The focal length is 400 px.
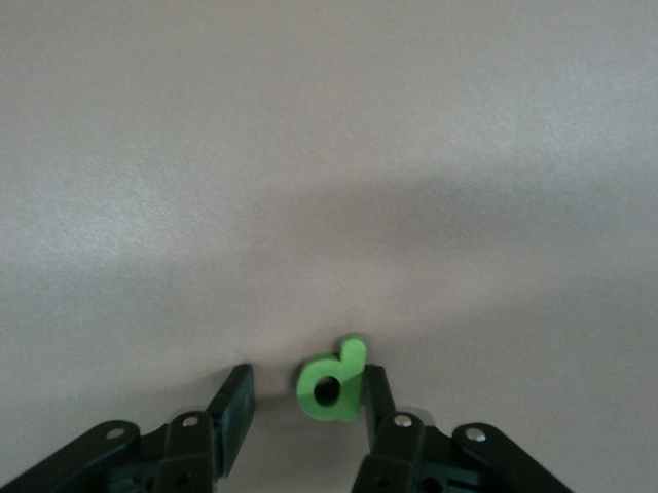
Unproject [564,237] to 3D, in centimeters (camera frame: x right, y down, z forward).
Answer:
(9.1, -0.5, 15.5)

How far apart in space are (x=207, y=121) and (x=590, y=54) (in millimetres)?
148

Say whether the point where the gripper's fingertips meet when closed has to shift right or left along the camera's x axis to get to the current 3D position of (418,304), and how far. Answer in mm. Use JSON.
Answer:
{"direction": "right", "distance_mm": 44}

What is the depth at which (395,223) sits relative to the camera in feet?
0.504

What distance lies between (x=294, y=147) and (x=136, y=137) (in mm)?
60

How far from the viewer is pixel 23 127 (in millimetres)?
148

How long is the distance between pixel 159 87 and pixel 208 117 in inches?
0.82

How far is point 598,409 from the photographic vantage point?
161mm

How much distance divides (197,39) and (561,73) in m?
0.138

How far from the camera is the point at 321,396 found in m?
0.155

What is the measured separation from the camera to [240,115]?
0.489 feet

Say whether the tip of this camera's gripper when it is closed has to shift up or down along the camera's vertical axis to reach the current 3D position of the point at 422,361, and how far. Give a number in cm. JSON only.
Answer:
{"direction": "up", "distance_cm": 1.8}

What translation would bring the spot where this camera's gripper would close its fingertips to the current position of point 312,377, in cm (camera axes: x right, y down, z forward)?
(0.3, -1.5, -1.5)

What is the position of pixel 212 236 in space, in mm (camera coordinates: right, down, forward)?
(-46, -5, 152)

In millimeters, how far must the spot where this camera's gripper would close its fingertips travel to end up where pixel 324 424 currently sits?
12

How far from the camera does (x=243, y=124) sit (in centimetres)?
14.9

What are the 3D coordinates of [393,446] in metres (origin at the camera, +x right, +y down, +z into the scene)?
(0.016, 0.051, 0.102)

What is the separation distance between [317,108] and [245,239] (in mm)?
57

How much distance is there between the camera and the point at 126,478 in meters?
0.103

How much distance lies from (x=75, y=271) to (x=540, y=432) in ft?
0.642

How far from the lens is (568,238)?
6.12 inches

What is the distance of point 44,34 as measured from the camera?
14.5 cm
